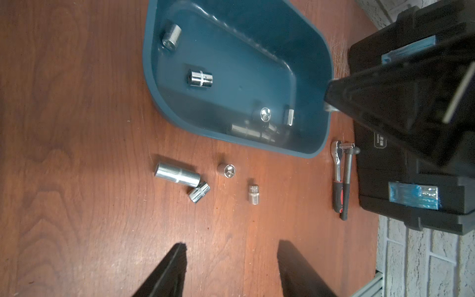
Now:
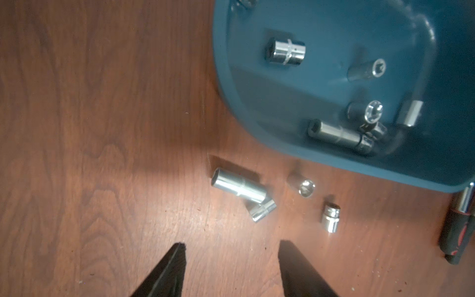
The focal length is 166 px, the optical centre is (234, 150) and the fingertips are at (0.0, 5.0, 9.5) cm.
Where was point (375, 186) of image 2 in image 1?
[282, 169]
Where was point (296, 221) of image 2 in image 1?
[229, 201]
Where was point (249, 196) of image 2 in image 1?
[187, 181]
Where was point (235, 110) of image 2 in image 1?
[165, 113]
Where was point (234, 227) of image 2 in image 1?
[179, 212]
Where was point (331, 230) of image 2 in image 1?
[255, 202]
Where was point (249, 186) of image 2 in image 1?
[185, 173]
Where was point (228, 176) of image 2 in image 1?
[167, 166]
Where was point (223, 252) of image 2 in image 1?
[171, 237]
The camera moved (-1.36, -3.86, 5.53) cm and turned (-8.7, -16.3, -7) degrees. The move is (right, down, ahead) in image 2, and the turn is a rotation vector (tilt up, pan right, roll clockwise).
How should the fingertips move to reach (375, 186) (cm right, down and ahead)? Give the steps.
Match in image 1: (282, 169)
Lens distortion: small
Without the rotation = (282, 169) rotated by (8.7, 16.3, 7) degrees = (337, 154)
Parallax in x = 337 - 375 = -38 px
Pixels from centre = 337 - 234 = 103 px
Depth = (focal length * move right - pixels from centre * move ahead) / parallax = (166 * (-1.36) - 103 * 5.53) / (-38) = (-225.76 - 569.59) / (-38) = -795.35 / (-38) = 20.9 cm
Right of the camera ~ 17.8 cm
Down from the camera ~ 4.2 cm
From the fingertips = (right, down, depth) - fingertips = (17.8, 4.2, 20.9) - (0.0, 5.0, 9.5) = (17.8, -0.8, 11.4) cm
Between the fingers? no
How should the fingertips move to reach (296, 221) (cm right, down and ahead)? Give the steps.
Match in image 1: (229, 201)
Lens distortion: small
Without the rotation = (229, 201) rotated by (8.7, 16.3, 7) degrees = (272, 177)
Parallax in y = 177 - 221 = -44 px
Pixels from centre = 177 - 150 = 27 px
Depth = (focal length * move down - pixels from centre * move ahead) / parallax = (166 * (-3.86) - 27 * 5.53) / (-44) = (-640.76 - 149.31) / (-44) = -790.07 / (-44) = 18.0 cm
Right of the camera ~ 6.6 cm
Down from the camera ~ 7.1 cm
From the fingertips = (right, down, depth) - fingertips = (6.6, 7.1, 18.0) - (0.0, 5.0, 9.5) = (6.6, 2.1, 8.5) cm
Between the fingers? no
